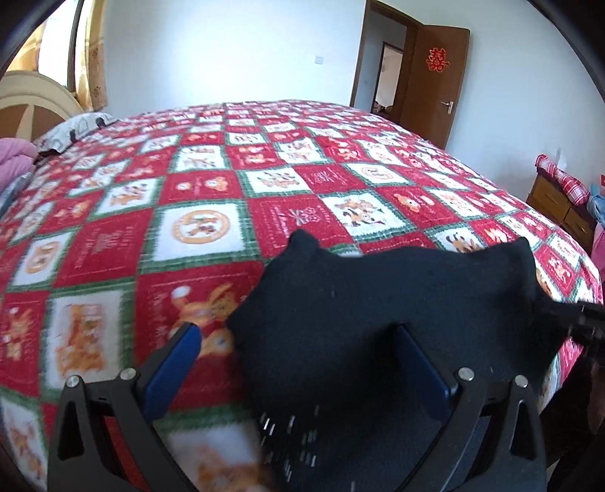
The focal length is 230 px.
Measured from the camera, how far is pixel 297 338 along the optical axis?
0.341ft

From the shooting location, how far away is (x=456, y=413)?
43 mm

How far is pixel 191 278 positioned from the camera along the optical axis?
13.7 centimetres

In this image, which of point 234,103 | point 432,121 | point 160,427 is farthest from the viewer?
point 432,121

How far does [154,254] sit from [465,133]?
7.990 ft

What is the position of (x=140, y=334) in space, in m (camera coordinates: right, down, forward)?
(-0.087, 0.043, 0.104)

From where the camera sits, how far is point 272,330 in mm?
106

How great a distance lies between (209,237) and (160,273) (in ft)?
0.160

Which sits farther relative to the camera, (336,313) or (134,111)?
(134,111)

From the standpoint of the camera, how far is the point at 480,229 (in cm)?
23.2

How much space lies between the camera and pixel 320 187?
0.868ft

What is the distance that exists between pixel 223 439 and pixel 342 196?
0.816 ft

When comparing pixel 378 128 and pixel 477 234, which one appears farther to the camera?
pixel 378 128

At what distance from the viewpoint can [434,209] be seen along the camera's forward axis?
0.253 meters

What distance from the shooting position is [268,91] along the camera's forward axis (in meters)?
1.650

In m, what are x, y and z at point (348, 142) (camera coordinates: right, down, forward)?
(0.111, -0.246, 0.443)

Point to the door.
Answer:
(435, 59)

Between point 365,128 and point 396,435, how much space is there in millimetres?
767
